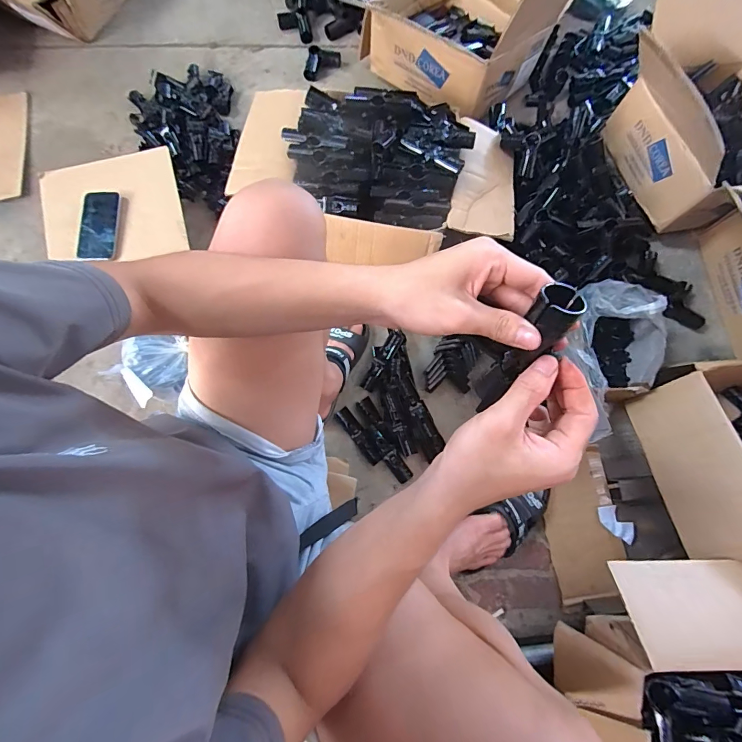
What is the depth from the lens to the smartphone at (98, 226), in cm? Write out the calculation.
Opposite edges: (102, 192), (96, 260)
Physical size parallel to the image plane: about 13.6 cm
Apparent size = sqrt((102 - 96)^2 + (260 - 192)^2) = 68 px
Focal length: about 380 px
Depth = focal length * physical size / apparent size = 380 * 13.6 / 68 = 76.0 cm
